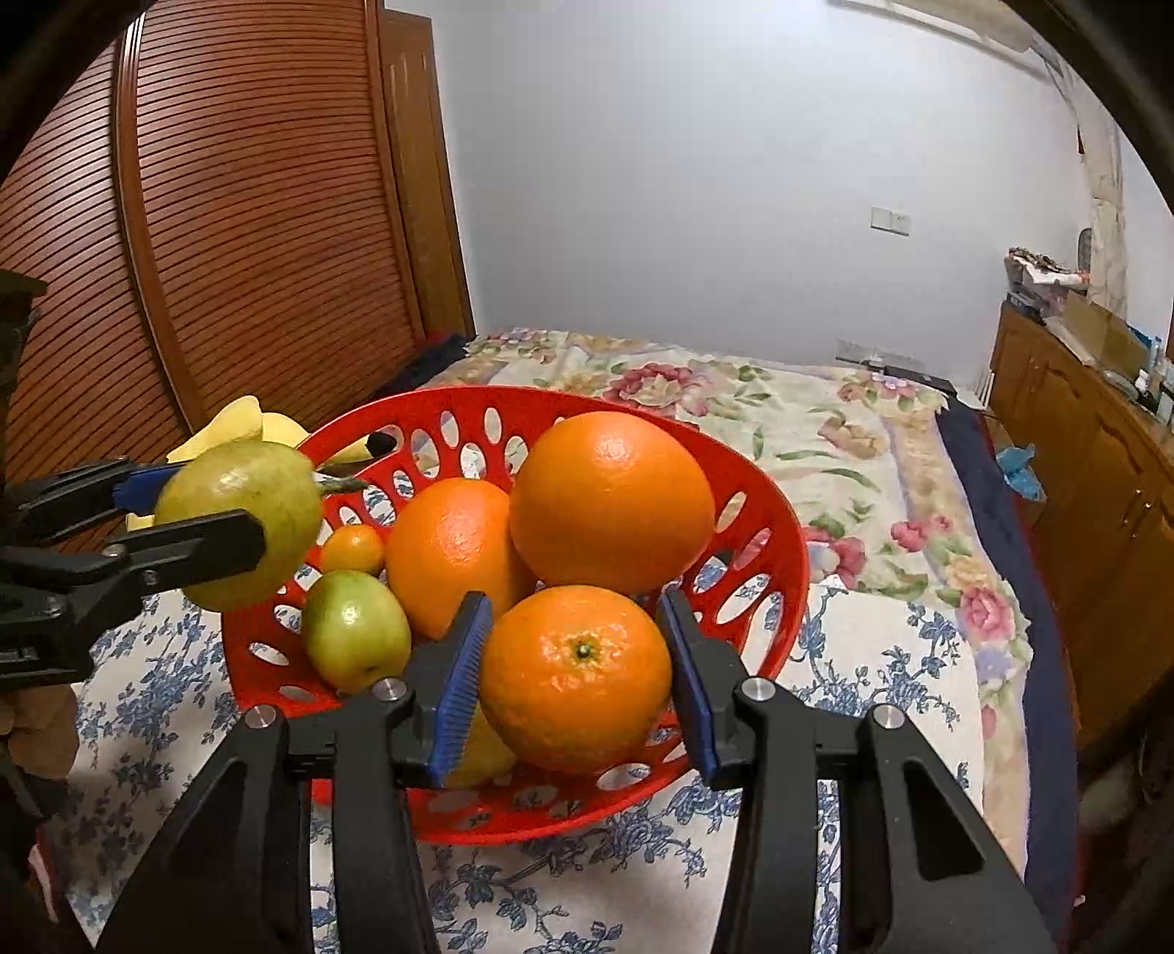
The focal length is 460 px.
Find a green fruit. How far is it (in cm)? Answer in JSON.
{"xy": [356, 637], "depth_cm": 15.6}
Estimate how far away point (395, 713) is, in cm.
7.0
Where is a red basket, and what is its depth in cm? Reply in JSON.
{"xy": [434, 412], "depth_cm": 25.9}
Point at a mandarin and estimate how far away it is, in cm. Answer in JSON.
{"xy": [609, 501], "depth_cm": 16.0}
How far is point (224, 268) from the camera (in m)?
0.599
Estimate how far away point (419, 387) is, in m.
1.039
